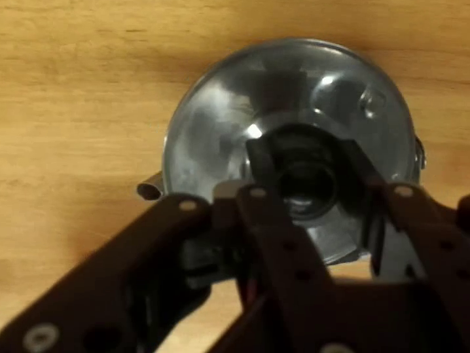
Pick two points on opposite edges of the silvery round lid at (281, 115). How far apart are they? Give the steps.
Actual size ≈ 8.6 cm
Endpoints: (169, 126), (406, 105)
Size in pixels = √((406 − 169)² + (126 − 105)²) = 238 px
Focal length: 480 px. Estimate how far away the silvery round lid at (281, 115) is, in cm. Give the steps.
Distance from the camera = focal length × actual size / size in pixels = 480 × 8.6 / 238 = 17.3 cm
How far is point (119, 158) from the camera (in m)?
0.340
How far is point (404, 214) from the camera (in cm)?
11.8
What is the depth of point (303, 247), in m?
0.096
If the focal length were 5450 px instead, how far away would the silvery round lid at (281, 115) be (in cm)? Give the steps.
Distance from the camera = focal length × actual size / size in pixels = 5450 × 8.6 / 238 = 196.9 cm
